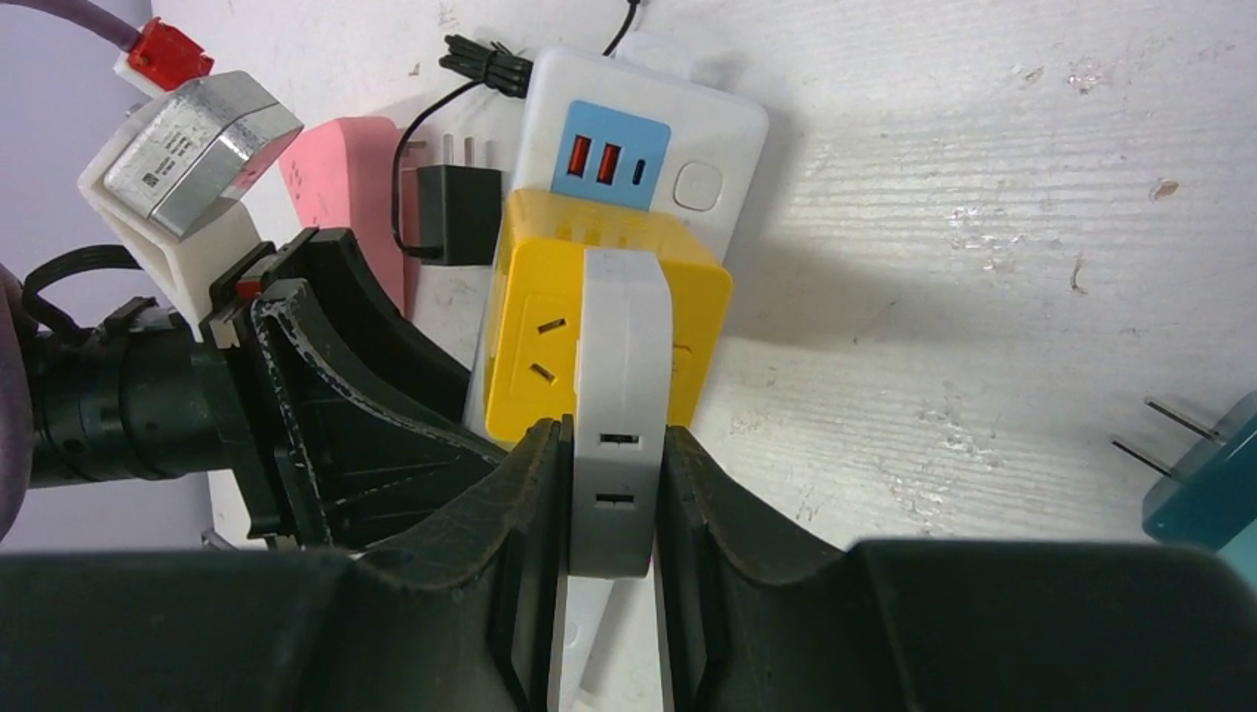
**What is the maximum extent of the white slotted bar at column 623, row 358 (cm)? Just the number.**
6.8

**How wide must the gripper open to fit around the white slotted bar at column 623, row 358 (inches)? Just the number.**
0.6

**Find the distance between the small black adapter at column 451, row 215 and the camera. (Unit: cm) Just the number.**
30.8

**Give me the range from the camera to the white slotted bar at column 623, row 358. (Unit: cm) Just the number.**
11.7

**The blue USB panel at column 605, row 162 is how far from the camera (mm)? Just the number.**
215

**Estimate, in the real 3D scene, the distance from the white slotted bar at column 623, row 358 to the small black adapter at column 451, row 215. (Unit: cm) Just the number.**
21.9

